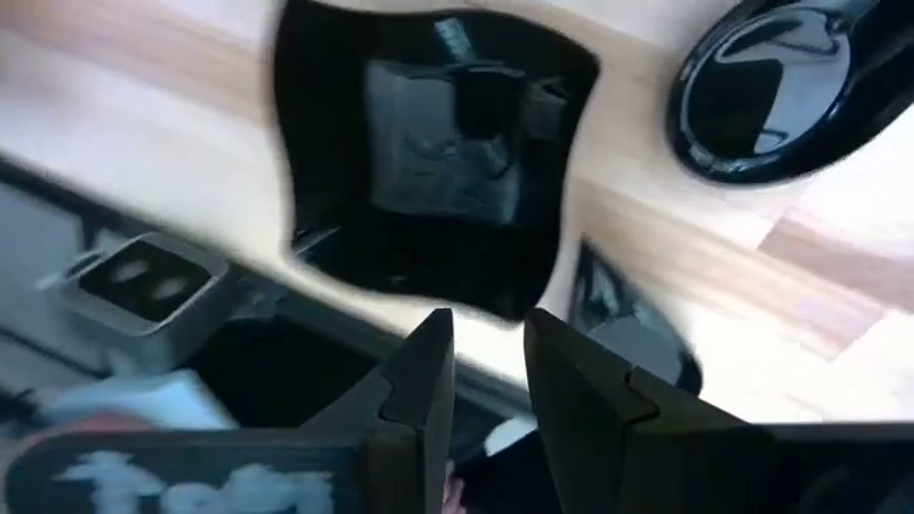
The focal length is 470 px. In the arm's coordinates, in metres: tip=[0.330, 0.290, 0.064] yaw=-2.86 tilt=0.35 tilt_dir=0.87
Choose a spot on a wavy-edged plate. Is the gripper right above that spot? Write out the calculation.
Wavy-edged plate: at (427, 163)
Where the gripper would land: (540, 213)
Gap right in the image ≈ -0.042 m
Gap up in the image ≈ 0.014 m
Image right, in the arm's axes = (cos(yaw), sin(yaw)) = (cos(-2.86), sin(-2.86)) = (-0.961, -0.278)
Image up, in the arm's axes = (-sin(yaw), cos(yaw)) = (0.278, -0.961)
Move = gap right × image right + gap up × image up = -0.042 × (-0.961, -0.278) + 0.014 × (0.278, -0.961) = (0.044, -0.002) m
Goal = tip + move = (0.330, 0.290) + (0.044, -0.002) = (0.374, 0.288) m
Distance to move = √(0.044² + (-0.002)²) = 0.044 m
Lined up (within 0.02 m)? 0.044 ≥ 0.02, so no
